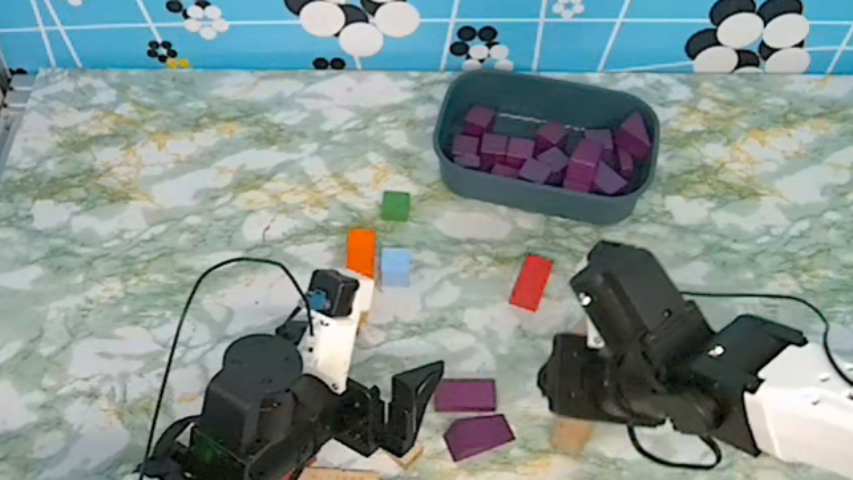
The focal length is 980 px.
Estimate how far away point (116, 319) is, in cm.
102.1
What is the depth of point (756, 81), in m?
1.24
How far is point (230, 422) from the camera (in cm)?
66.4
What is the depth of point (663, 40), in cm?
123.1
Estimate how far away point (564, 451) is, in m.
0.92
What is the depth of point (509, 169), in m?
1.11
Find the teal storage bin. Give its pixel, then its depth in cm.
(544, 146), 112.9 cm
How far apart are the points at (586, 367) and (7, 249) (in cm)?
65.1
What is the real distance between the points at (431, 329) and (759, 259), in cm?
36.9
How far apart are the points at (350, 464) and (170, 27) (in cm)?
59.0
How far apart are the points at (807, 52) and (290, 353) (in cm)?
85.2
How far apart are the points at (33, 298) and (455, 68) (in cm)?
57.2
